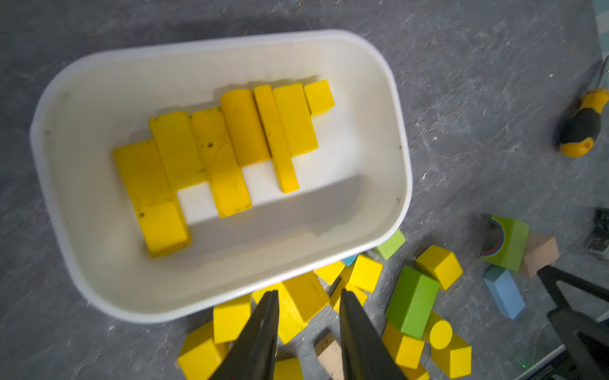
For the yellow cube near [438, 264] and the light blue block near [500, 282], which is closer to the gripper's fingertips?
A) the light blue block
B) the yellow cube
B
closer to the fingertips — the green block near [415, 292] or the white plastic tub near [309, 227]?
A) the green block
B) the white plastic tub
B
